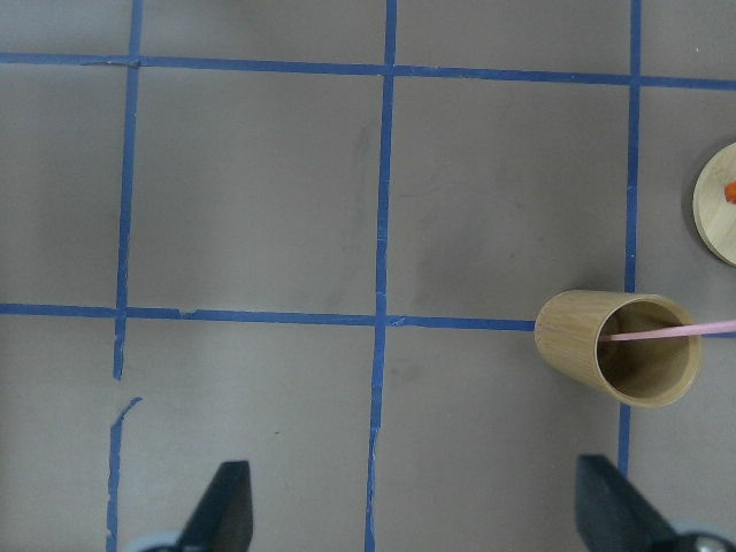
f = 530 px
point (652, 243) depth (cm) ... 50.8
camera-to-point (173, 211) distance (cm) ... 50.2
point (269, 116) observed depth (cm) ... 50.3
point (284, 32) distance from point (20, 462) (cm) ... 47.8
point (20, 462) observed depth (cm) ... 50.0
